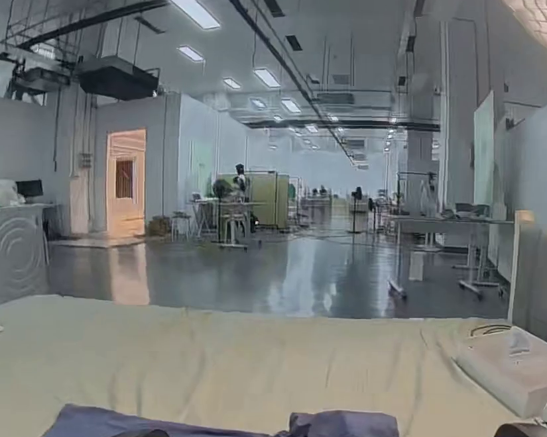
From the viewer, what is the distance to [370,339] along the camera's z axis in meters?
0.99

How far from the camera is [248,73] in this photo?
794.2cm

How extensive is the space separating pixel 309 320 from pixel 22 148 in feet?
25.41

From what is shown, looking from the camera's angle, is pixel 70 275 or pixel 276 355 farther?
pixel 70 275

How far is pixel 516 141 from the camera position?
3402 mm

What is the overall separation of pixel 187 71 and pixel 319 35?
9.740 feet

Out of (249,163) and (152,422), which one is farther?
(249,163)

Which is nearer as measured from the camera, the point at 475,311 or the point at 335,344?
the point at 335,344

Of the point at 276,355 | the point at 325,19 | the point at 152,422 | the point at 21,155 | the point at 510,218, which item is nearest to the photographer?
the point at 152,422

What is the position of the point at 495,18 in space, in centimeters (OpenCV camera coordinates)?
(371.4, -368.9, 533.7)

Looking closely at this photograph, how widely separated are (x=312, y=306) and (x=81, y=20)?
5.61 m

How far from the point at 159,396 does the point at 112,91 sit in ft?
26.13

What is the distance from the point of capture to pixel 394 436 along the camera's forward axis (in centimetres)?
52.6

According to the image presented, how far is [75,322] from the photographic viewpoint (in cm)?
113.9

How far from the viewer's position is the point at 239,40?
7.33 m

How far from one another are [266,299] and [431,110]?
5.68m

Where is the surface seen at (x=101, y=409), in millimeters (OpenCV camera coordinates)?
(-340, 346, 613)

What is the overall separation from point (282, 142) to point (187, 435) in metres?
7.46

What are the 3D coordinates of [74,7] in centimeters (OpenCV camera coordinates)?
(-417.2, -438.4, 645.4)

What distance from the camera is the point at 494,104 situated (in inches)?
140.35

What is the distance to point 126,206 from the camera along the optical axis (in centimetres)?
781.4

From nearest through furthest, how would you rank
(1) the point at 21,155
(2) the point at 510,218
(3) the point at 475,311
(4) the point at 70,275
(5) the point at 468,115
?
(3) the point at 475,311 < (2) the point at 510,218 < (4) the point at 70,275 < (5) the point at 468,115 < (1) the point at 21,155

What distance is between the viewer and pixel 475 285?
11.318 feet
